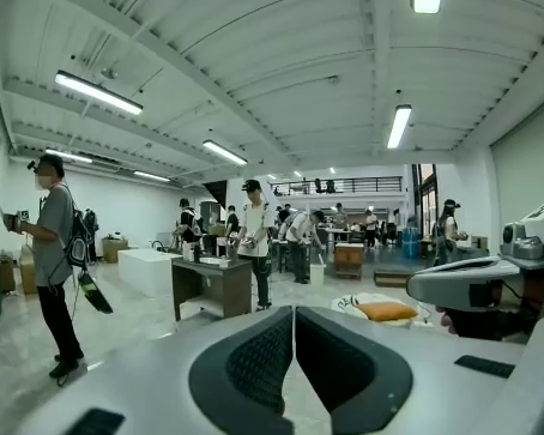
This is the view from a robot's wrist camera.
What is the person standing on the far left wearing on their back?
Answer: They're wearing a backpack.
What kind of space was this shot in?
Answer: It's a large indoor workshop-like room with white walls and several people working.
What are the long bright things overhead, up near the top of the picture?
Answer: They're ceiling light fixtures.
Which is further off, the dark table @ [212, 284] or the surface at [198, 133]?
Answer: The surface at [198, 133], I'd say.
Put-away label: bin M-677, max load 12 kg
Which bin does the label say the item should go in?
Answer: It should go in bin M-677.
